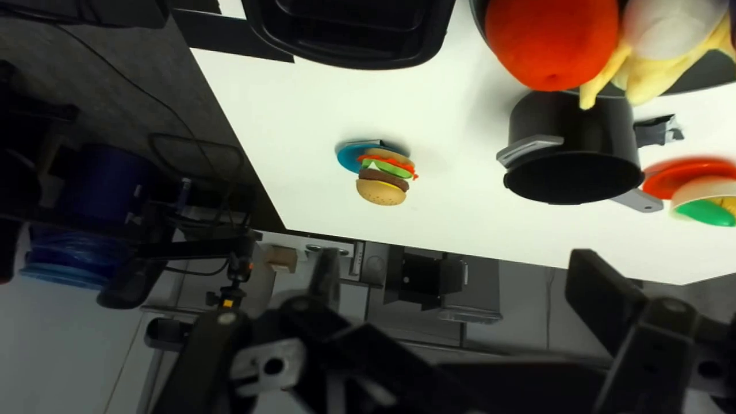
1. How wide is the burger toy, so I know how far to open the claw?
6.8 centimeters
